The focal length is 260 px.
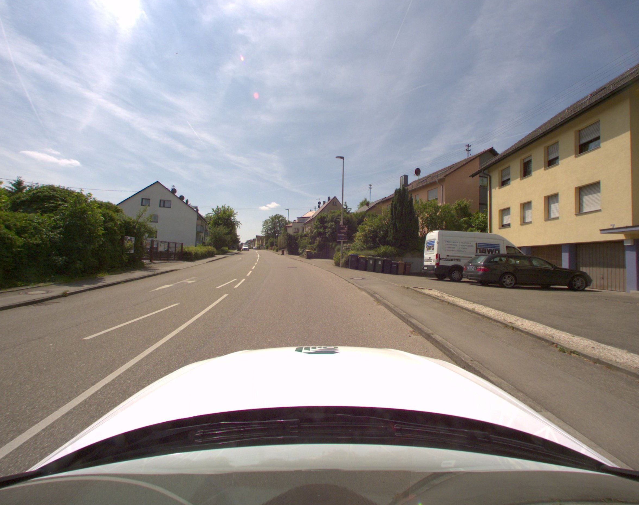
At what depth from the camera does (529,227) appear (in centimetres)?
1572

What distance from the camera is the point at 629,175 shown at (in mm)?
10675

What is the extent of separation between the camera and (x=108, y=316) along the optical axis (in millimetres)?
6410

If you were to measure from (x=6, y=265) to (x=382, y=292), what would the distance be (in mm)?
13279

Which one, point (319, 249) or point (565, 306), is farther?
point (319, 249)

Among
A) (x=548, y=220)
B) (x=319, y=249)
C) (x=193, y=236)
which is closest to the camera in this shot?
(x=548, y=220)

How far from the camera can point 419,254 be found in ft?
63.4

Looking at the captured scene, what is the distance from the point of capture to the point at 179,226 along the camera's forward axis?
4471cm

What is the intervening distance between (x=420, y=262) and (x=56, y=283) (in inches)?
795

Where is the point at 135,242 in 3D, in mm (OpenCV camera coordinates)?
(-12063, -687, 16832)

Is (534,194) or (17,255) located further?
(534,194)

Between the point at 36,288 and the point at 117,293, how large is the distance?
300 cm

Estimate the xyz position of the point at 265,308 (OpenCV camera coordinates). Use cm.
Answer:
(-144, 146, 692)

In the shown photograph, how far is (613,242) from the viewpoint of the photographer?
461 inches

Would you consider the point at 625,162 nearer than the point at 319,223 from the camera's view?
Yes

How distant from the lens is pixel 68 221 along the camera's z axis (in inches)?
445

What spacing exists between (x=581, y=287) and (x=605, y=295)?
5.47 ft

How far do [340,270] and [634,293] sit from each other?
1296 centimetres

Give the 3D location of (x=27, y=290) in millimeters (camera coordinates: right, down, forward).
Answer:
(-10358, 1303, 9060)

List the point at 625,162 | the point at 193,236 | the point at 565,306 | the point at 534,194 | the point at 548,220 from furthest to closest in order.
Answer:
the point at 193,236, the point at 534,194, the point at 548,220, the point at 625,162, the point at 565,306

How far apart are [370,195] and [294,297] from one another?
41.7m

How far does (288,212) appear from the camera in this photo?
49.9 meters

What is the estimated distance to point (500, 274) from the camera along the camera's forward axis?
37.5ft
